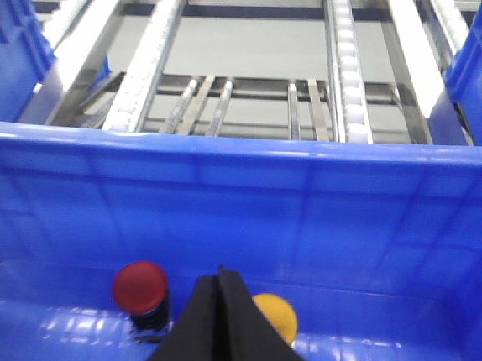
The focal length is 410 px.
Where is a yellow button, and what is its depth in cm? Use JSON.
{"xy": [275, 308], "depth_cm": 26.1}
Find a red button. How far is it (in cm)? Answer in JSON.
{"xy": [141, 285], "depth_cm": 27.8}
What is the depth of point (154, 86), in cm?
56.7
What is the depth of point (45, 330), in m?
0.336
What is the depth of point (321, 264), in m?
0.318
